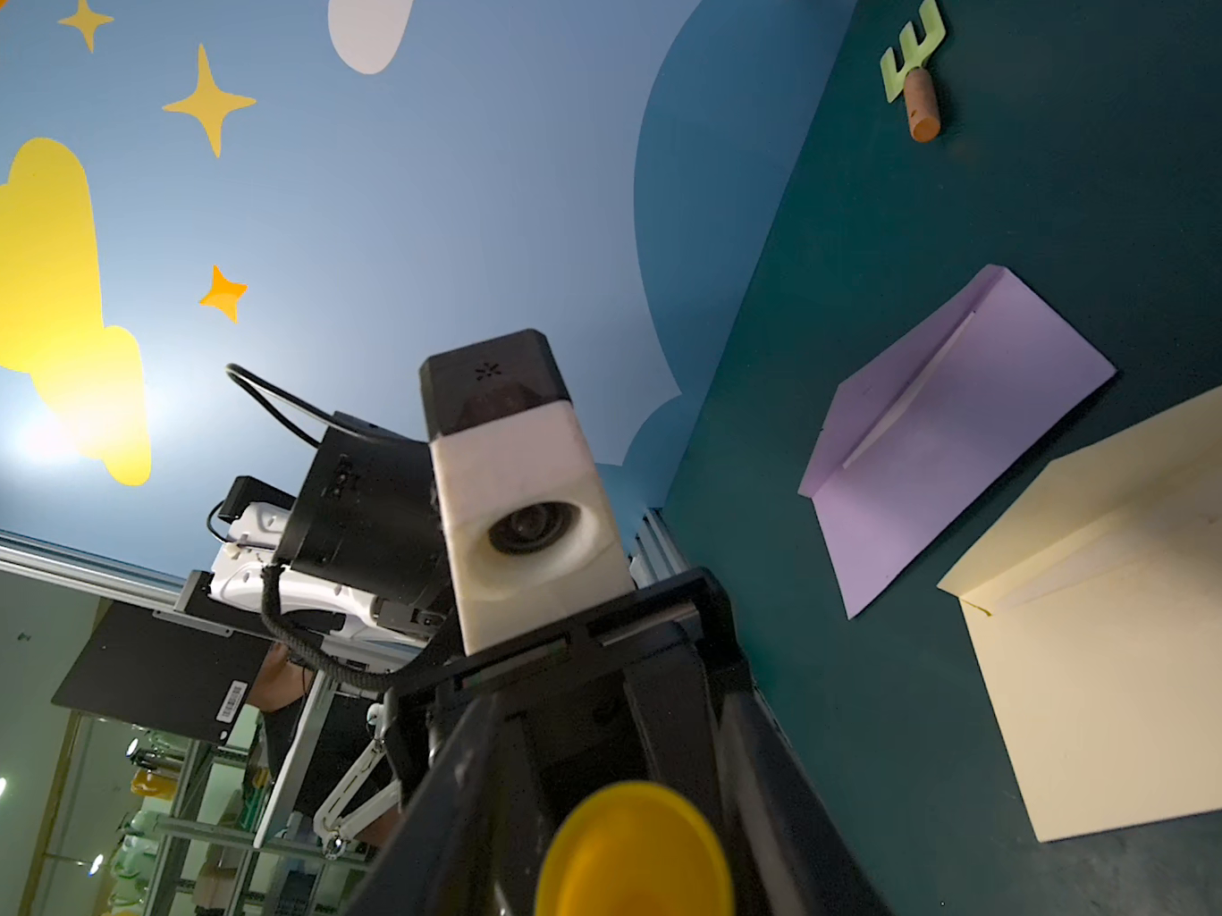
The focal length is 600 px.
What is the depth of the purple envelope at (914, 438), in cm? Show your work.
True size ~ 21.0 cm
Edges: (821, 526), (1051, 309)
Apparent size = sqrt((1051 - 821)**2 + (526 - 309)**2) = 316 px
Depth = focal length * true size / apparent size = 600 * 21.0 / 316 = 39.9 cm
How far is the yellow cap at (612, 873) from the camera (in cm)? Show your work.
True size ~ 2.4 cm
Edges: (542, 873), (728, 873)
Apparent size = 728 - 542 = 186 px
Depth = focal length * true size / apparent size = 600 * 2.4 / 186 = 7.7 cm
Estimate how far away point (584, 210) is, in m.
0.744
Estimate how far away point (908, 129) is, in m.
0.542
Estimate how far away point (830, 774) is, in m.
0.395
